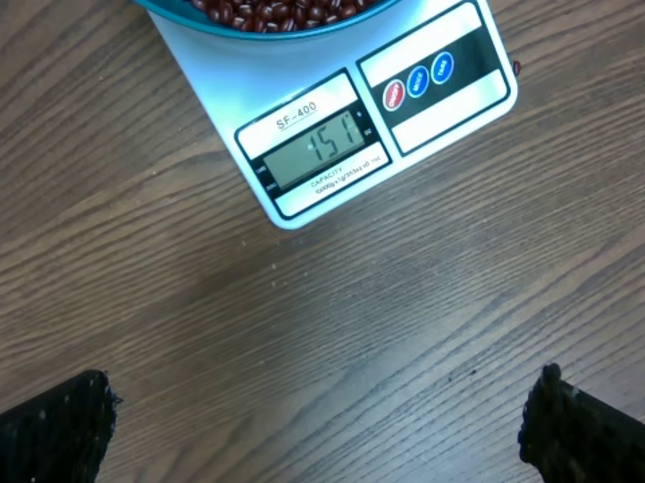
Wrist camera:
Point [268, 50] and point [440, 181]: which is further from the camera? Format: JSON -> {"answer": "point [440, 181]"}
For this image, determine the depth of the scale at [364, 121]. I need it in cm. Format: JSON -> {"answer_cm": 23.2}
Point [195, 89] or point [333, 287], which one's closer? Format: JSON -> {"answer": "point [195, 89]"}
Can you measure the scale at [364, 121] to point [333, 287], in cm? Format: JSON -> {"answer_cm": 10.0}
What distance is point [152, 93] from the camera at, in cm? Format: JSON -> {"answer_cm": 24.6}
Estimate the camera's range to point [602, 105]. I need it in cm. Format: JSON -> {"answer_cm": 25.0}
Point [406, 108] — depth, in cm? Format: JSON -> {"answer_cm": 23.2}
Can you measure point [440, 181] to point [195, 89], in cm? Format: JSON -> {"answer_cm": 14.5}
